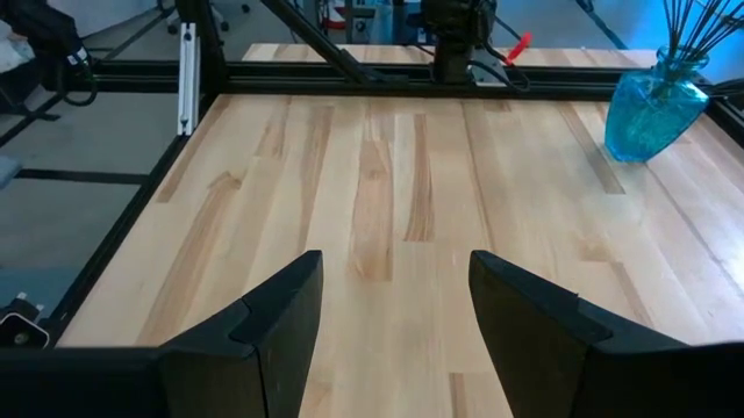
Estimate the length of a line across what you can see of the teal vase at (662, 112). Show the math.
Actual size ≈ 8.8 cm
Edge pixels: (633, 72), (680, 135)
Apparent size = √((680 − 633)² + (135 − 72)²) = 79 px
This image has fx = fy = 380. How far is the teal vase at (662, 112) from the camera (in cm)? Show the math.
Distance from the camera = focal length × actual size / apparent size = 380 × 8.8 / 79 = 42.3 cm
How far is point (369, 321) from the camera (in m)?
0.318
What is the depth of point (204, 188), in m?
0.433
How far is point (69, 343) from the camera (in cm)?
30.4
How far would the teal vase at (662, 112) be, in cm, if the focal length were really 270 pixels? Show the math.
Distance from the camera = focal length × actual size / apparent size = 270 × 8.8 / 79 = 30.1 cm
